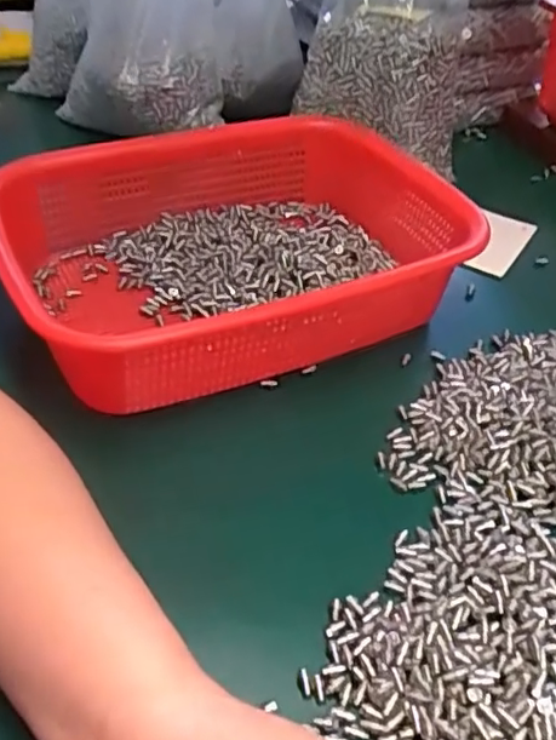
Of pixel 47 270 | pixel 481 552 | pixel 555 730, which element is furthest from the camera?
pixel 47 270

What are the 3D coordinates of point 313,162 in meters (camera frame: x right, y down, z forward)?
(0.028, -0.164, 0.554)

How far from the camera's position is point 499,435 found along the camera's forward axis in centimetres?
39.3

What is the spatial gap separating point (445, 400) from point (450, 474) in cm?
5.3

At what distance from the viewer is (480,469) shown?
38.4cm

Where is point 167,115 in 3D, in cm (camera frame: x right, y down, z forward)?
(-9.9, -22.8, 62.3)

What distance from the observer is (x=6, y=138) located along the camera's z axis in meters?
0.770

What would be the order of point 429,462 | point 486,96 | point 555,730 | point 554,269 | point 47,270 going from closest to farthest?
point 555,730 < point 429,462 < point 47,270 < point 554,269 < point 486,96

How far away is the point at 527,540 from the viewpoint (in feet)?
1.148

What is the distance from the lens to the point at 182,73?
621 mm

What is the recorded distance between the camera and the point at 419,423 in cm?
40.7

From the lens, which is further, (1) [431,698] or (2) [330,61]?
(2) [330,61]

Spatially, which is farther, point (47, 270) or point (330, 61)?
point (330, 61)

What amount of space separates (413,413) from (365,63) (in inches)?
12.82

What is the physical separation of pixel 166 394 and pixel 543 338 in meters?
0.250

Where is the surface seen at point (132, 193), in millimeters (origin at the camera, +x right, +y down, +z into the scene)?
(-108, -132, 519)

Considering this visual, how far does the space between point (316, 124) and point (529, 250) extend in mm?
196

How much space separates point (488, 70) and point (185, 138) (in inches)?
13.29

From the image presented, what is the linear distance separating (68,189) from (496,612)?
38.5 centimetres

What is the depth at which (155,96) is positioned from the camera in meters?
0.639

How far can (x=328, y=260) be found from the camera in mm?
519

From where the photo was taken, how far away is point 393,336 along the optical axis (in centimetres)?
45.6

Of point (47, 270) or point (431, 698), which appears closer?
point (431, 698)
